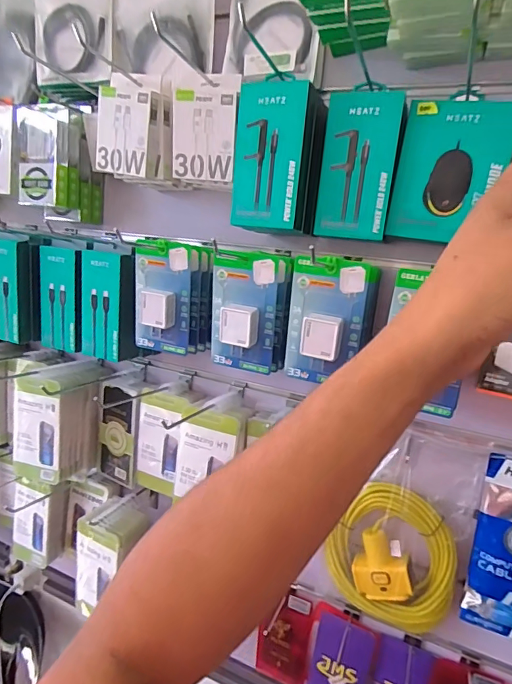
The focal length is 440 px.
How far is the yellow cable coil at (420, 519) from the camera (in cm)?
60.6
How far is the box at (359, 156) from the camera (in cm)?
50.4
